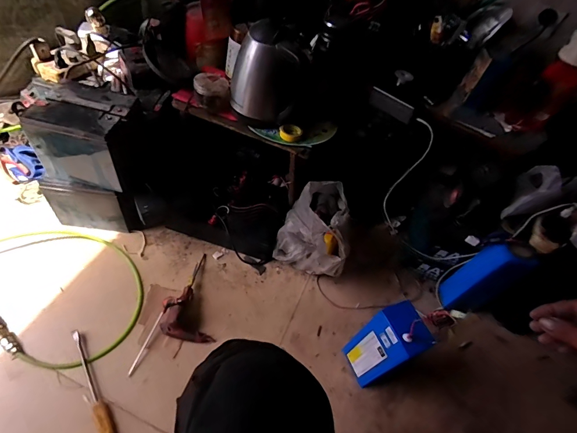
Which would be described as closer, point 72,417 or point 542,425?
point 72,417

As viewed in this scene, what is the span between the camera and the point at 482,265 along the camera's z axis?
91.8 cm

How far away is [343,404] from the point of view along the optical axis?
77.7 centimetres

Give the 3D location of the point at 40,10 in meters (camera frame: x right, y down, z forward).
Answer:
(-0.709, -0.588, 0.971)

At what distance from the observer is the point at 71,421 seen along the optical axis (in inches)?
26.56

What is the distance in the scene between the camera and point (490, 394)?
976mm

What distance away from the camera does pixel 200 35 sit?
0.974m

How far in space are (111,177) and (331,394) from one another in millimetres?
710

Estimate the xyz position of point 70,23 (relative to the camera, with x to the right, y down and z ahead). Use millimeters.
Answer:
(-664, -586, 1033)

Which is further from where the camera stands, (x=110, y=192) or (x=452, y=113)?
(x=452, y=113)

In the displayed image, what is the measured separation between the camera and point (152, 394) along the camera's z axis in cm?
73.2

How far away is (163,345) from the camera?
78.5 centimetres

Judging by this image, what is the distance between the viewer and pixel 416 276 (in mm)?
1062

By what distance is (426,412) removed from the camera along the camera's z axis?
0.819m

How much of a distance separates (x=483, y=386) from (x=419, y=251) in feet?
1.415

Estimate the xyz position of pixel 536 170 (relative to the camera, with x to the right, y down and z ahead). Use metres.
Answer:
(0.625, -0.116, 0.855)

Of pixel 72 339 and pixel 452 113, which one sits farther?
pixel 452 113

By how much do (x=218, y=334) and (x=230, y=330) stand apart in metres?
0.028

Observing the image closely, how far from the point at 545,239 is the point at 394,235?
1.263ft

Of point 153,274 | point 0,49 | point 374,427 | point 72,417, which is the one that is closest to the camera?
point 72,417

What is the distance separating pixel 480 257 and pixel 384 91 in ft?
1.675

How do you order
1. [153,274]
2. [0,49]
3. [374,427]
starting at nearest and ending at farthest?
[374,427] → [153,274] → [0,49]

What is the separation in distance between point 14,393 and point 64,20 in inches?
39.65
